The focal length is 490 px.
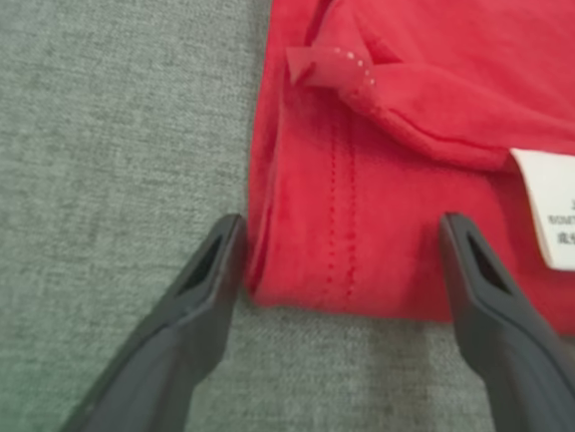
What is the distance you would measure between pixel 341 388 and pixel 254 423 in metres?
0.018

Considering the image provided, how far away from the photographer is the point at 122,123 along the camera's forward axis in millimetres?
116

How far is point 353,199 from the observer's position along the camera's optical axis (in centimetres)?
10.6

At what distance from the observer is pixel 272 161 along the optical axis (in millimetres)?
115

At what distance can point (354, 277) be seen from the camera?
0.099 metres

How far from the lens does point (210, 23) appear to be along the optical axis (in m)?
0.143

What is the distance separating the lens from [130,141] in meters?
0.114

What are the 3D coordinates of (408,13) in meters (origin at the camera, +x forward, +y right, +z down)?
(0.149, 0.038, -0.065)

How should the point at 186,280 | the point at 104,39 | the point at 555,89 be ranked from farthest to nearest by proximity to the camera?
the point at 555,89 → the point at 104,39 → the point at 186,280

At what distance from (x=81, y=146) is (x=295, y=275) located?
5.6 cm

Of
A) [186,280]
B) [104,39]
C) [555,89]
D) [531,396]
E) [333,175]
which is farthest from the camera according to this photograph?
[555,89]

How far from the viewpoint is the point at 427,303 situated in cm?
10.5

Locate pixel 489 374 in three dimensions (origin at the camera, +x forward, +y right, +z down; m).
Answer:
(0.078, 0.032, 0.026)

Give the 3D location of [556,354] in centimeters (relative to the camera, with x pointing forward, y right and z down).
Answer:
(6.8, 3.9, 2.0)

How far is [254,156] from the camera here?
4.65 inches

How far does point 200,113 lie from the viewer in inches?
4.87

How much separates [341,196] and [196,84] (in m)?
0.052

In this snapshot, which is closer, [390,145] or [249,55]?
[390,145]

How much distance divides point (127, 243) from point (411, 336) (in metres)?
0.064

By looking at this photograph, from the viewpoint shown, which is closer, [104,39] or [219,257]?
[219,257]

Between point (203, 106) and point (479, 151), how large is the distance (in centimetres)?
7.0

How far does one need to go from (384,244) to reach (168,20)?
9.0cm

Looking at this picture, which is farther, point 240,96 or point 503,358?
point 240,96
